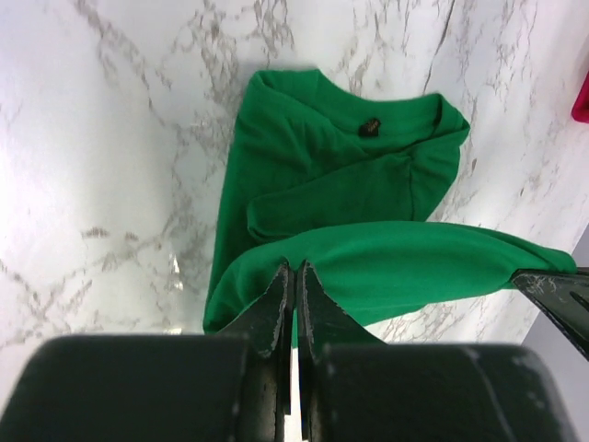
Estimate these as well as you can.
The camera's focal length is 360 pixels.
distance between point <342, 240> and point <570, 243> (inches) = 25.2
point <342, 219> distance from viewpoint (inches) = 11.6
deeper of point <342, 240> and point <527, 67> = point <527, 67>
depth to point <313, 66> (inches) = 9.6
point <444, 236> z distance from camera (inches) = 8.4
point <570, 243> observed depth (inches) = 24.7
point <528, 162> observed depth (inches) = 17.2
